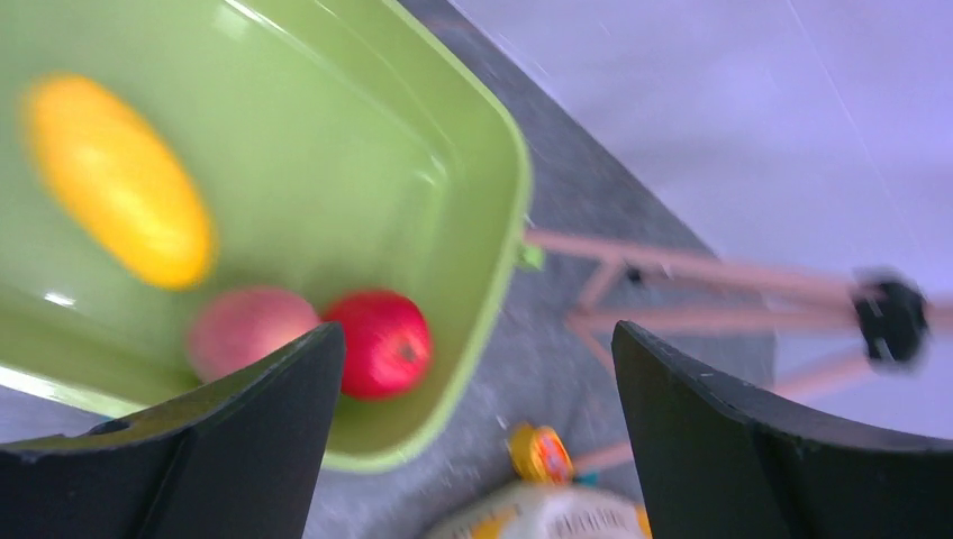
Does a leftward nudge carry the yellow fruit at (114, 174) toward the centre or away from the centre of the image? Answer: Away from the centre.
Which side of the yellow fruit at (114, 174) do I put my fingers on to slide it closer to the gripper, left or right, in the camera view? Answer: Left.
